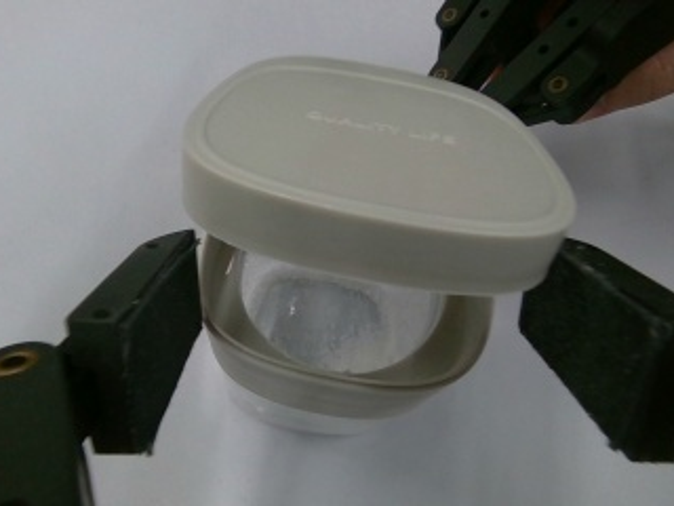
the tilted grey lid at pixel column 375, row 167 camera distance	0.077m.
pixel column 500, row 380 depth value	0.210m.
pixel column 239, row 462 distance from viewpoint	0.180m.
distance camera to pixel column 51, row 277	0.203m.
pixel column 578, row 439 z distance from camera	0.203m.
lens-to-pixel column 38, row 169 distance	0.226m.
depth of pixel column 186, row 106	0.257m.
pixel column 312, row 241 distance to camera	0.070m.
